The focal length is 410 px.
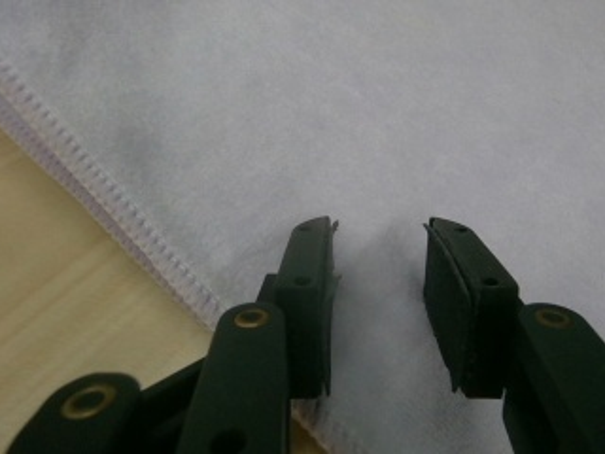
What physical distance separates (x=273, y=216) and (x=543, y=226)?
112 mm

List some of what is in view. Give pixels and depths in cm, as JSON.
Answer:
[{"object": "stitched hem", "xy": [82, 178], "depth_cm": 11.2}]

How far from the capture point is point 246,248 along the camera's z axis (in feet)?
0.36

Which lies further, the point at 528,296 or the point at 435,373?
the point at 528,296

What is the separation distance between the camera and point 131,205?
0.10 metres

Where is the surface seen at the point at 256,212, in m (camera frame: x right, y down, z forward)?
(-0.013, -0.004, 0.118)

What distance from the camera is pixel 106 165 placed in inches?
4.28

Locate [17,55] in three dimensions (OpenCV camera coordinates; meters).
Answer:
(-0.078, -0.047, 0.120)

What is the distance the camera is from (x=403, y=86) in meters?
0.17

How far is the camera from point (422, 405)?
10.2 centimetres

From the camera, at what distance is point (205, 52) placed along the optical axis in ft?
0.48

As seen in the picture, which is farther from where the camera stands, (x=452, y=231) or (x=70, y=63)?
(x=70, y=63)

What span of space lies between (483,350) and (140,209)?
83 millimetres

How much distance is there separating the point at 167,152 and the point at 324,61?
7.8 centimetres

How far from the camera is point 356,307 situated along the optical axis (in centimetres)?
11.1

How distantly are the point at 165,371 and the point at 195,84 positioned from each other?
89 mm

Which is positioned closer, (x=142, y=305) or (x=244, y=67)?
(x=142, y=305)

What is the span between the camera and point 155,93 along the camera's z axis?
13.0cm
